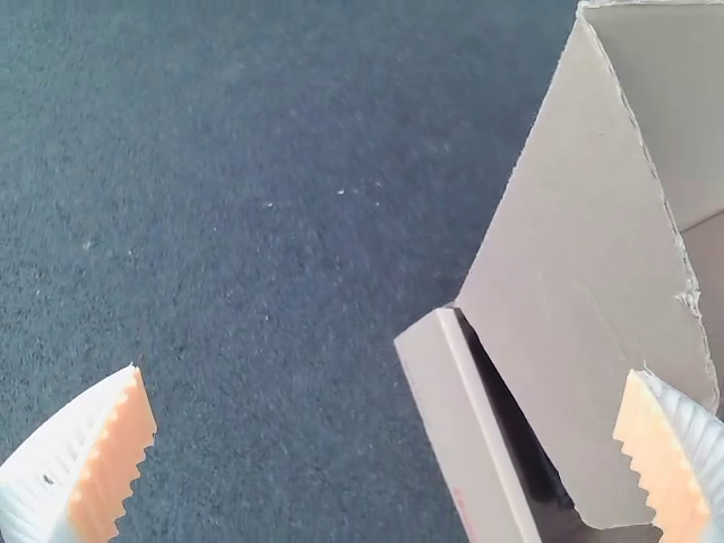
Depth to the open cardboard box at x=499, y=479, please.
195 mm.
